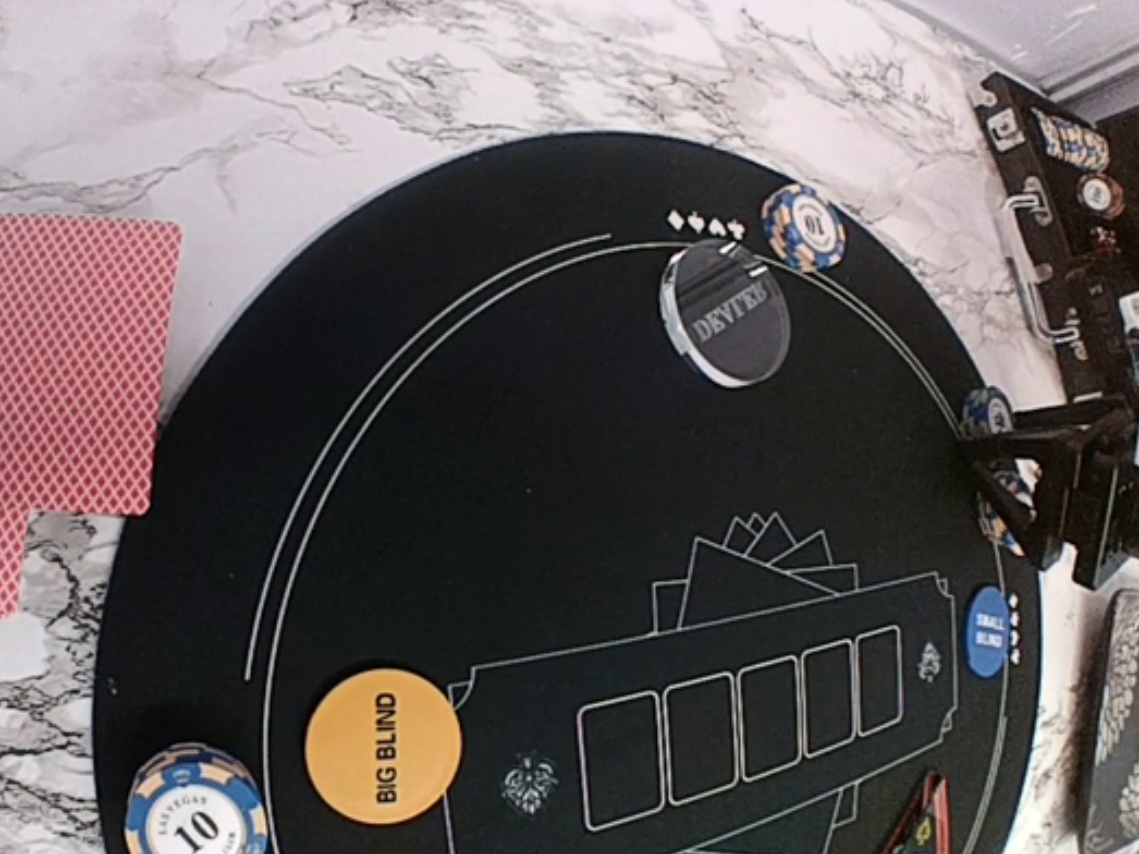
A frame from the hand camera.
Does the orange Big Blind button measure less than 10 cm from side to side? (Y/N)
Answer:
Y
